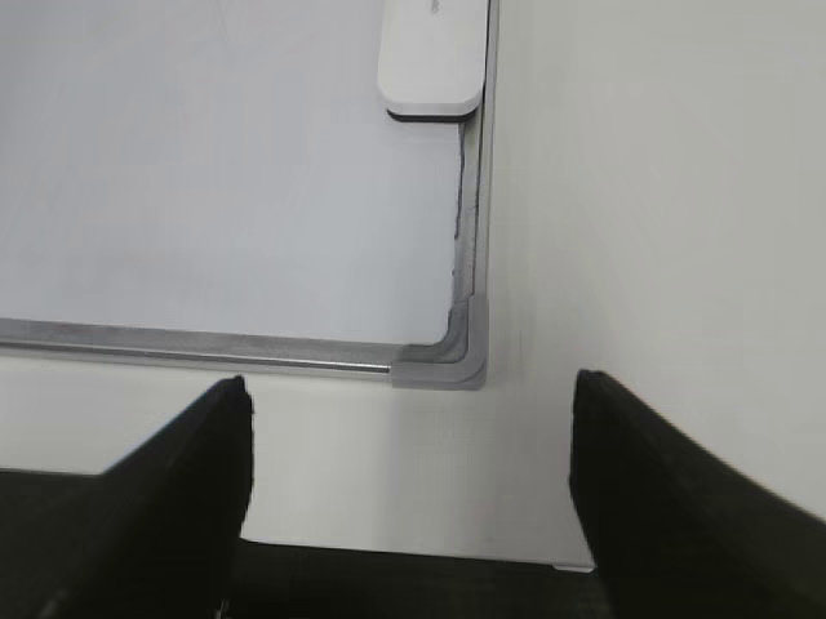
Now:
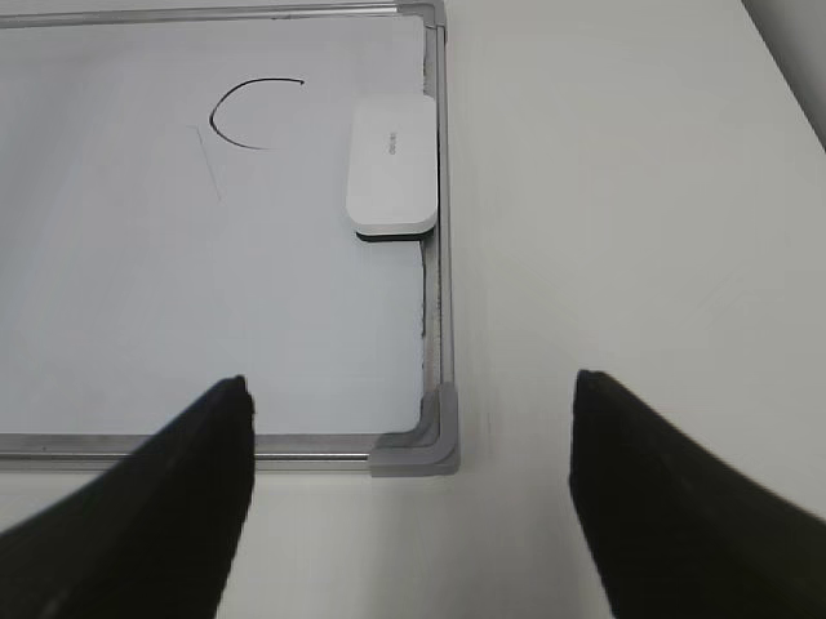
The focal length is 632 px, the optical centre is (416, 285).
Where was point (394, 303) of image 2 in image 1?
[426, 198]
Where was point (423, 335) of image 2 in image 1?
[456, 237]
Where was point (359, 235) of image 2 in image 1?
[391, 113]
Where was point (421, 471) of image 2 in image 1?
[445, 385]
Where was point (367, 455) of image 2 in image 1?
[388, 368]
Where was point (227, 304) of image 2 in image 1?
[243, 187]
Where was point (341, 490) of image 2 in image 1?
[361, 398]
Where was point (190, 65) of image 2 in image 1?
out of view
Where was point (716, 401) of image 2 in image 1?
[775, 330]
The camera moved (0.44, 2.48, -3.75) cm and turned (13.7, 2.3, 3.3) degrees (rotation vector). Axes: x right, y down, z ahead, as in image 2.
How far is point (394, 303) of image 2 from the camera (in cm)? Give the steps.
In image 1: (426, 198)
Lens distortion: small
Corrected for the turn = (426, 198) rotated by (-13.7, -2.3, -3.3) degrees = (400, 350)
Disparity in y = 350 - 303 = 47 px
Pixels from centre = 350 - 285 = 65 px
Depth = (focal length * move down - pixels from centre * move ahead) / disparity = (632 * 2.48 - 65 * (-3.75)) / 47 = (1567.36 - (-243.75)) / 47 = 1811.11 / 47 = 38.5 cm
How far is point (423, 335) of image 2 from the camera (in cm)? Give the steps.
In image 1: (456, 237)
Lens distortion: small
Corrected for the turn = (456, 237) rotated by (-13.7, -2.3, -3.3) degrees = (432, 388)
Disparity in y = 388 - 335 = 53 px
Pixels from centre = 388 - 285 = 103 px
Depth = (focal length * move down - pixels from centre * move ahead) / disparity = (632 * 2.48 - 103 * (-3.75)) / 53 = (1567.36 - (-386.25)) / 53 = 1953.61 / 53 = 36.9 cm
